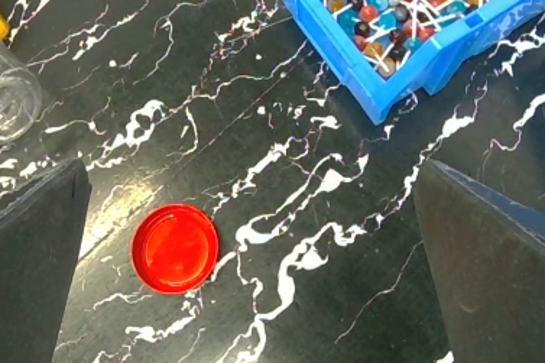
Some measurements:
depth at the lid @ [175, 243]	42 centimetres
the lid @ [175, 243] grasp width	6 centimetres
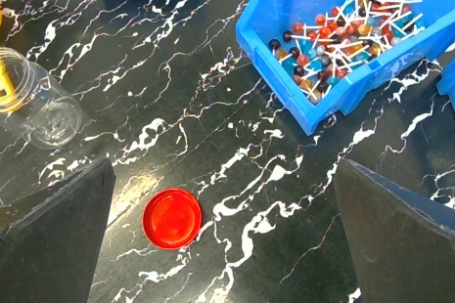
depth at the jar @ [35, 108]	38 centimetres
